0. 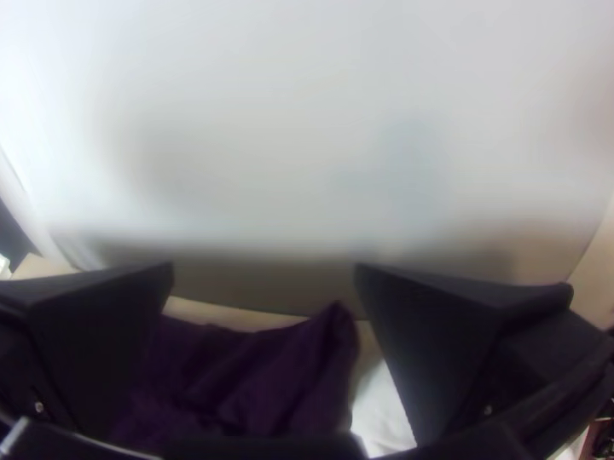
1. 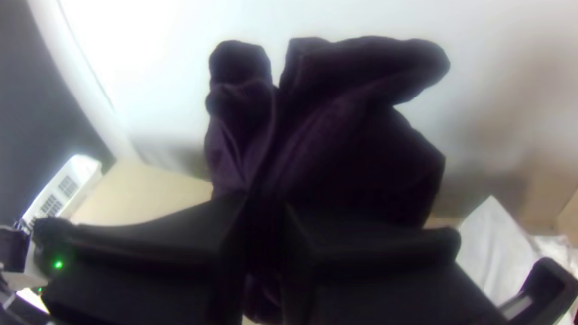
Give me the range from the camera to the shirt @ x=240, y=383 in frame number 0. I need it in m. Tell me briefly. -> Its depth is about 0.307m.
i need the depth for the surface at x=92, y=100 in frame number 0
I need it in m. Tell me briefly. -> 0.421m, roughly.
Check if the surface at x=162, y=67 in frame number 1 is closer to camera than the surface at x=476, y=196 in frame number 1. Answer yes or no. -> No
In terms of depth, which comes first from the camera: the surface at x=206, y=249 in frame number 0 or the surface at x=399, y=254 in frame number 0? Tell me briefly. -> Should be the surface at x=399, y=254 in frame number 0.
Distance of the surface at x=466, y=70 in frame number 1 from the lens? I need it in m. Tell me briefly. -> I'd estimate 0.372m.
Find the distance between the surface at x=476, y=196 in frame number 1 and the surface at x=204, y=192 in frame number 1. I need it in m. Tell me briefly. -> The distance is about 0.707m.
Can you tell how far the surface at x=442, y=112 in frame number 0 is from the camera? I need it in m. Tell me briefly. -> Looks like 0.348m.
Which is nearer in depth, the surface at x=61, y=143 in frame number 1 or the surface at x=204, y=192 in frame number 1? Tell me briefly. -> It looks like the surface at x=204, y=192 in frame number 1 is nearer.
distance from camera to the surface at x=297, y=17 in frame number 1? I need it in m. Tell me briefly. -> Somewhere near 0.426m.
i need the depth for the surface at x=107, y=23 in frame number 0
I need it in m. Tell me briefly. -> 0.307m from the camera.
